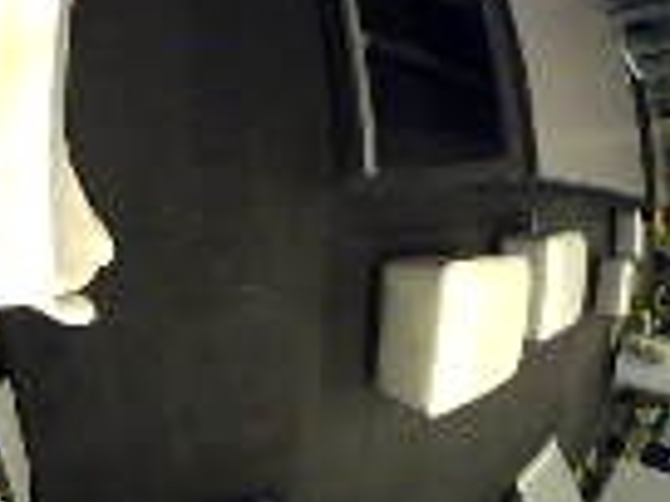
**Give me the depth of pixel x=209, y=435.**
roughly 93 centimetres

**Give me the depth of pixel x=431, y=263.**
roughly 120 centimetres

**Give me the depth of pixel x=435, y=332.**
roughly 114 centimetres

